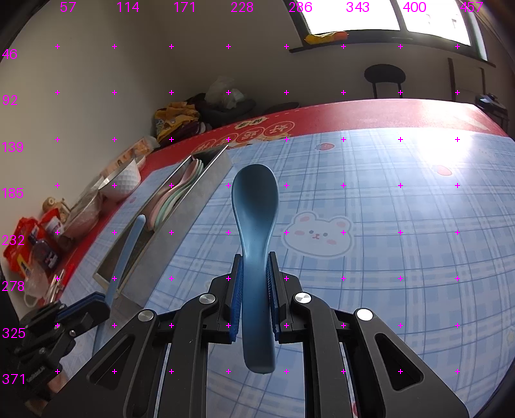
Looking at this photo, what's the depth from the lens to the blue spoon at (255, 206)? From the lens, the blue spoon at (255, 206) is about 14.2cm away.
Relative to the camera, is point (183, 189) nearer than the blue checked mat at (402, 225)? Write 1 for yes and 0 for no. 0
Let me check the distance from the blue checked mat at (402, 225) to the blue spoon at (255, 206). In the real scene, the blue checked mat at (402, 225) and the blue spoon at (255, 206) are separated by 13.3cm, point to point.
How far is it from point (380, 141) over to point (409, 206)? distance from point (380, 141) to point (409, 206) is roughly 14.2cm
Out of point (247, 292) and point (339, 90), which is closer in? Comparing point (247, 292) and point (339, 90), the smaller distance from the camera belongs to point (247, 292).
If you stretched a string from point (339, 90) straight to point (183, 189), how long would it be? Between point (339, 90) and point (183, 189), the distance is 110.8cm.
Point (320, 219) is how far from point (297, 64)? The distance separating point (297, 64) and point (320, 219) is roughly 114.1cm.
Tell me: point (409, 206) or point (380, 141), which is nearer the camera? Comparing point (409, 206) and point (380, 141), the smaller distance from the camera belongs to point (409, 206).
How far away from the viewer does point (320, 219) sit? From the lens, point (320, 219) is about 18.6cm away.
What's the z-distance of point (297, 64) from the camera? The range from the camera to point (297, 64) is 89.8cm.
